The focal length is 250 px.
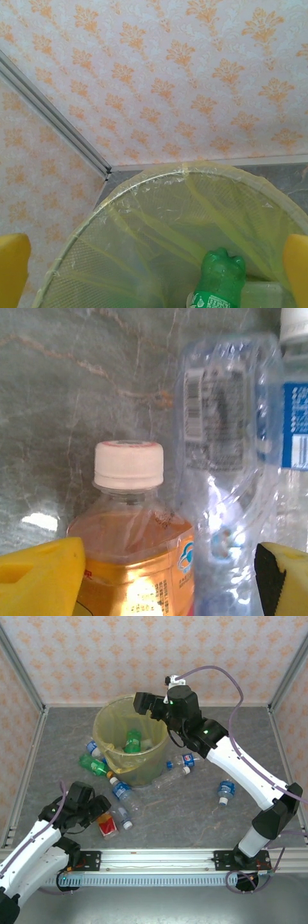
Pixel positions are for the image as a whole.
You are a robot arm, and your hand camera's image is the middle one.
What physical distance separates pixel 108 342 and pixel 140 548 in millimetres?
98

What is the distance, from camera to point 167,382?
14.2 centimetres

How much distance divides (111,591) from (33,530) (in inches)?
2.58

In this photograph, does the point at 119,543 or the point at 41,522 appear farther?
the point at 41,522

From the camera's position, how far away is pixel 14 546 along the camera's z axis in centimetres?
13.0

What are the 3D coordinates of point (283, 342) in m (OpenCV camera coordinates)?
(0.071, -0.066, 0.135)

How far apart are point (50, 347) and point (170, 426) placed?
2.87 inches

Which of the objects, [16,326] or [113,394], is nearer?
[16,326]

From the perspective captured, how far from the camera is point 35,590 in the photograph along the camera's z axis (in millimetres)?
65

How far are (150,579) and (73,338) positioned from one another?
4.34 inches

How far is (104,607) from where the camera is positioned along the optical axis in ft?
0.290

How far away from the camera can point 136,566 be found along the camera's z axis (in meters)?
0.086

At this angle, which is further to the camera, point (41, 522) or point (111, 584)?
point (41, 522)

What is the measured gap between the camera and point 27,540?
0.132 m

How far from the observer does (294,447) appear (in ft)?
0.410

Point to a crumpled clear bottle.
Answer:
[224,500]

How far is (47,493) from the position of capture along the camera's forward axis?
0.130 metres

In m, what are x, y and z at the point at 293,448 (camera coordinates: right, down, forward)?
(0.071, -0.007, 0.125)
